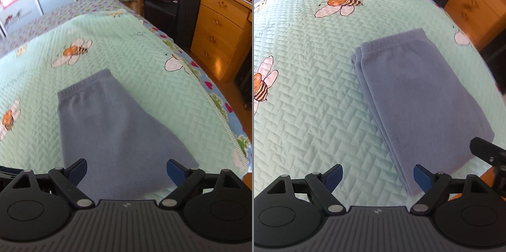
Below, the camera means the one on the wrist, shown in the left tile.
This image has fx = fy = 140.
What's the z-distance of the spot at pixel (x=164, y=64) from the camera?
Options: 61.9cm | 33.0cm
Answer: 33.0cm
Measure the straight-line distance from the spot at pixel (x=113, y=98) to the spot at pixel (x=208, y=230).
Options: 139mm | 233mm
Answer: 233mm
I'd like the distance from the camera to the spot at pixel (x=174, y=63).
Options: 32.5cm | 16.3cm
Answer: 32.5cm
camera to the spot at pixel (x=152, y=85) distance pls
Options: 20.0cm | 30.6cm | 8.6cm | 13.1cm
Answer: 30.6cm
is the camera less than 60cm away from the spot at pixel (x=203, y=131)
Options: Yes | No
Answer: Yes
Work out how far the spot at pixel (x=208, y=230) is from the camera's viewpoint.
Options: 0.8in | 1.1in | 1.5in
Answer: 1.5in
